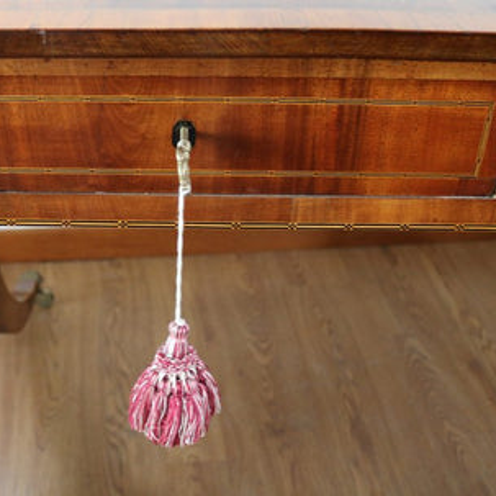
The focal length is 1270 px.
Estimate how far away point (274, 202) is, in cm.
79.0
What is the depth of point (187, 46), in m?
0.722
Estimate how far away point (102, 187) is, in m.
0.792
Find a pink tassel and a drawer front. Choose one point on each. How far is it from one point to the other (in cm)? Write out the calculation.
Pink tassel: at (174, 393), depth ≈ 82.6 cm
Drawer front: at (221, 115), depth ≈ 75.9 cm
Difference across the image ≈ 17.6 cm
Depth difference = 82.6 − 75.9 = 6.7 cm
Straight-line distance = √(difference across the image² + depth difference²) = √(17.6² + 6.7²) = 18.8 cm
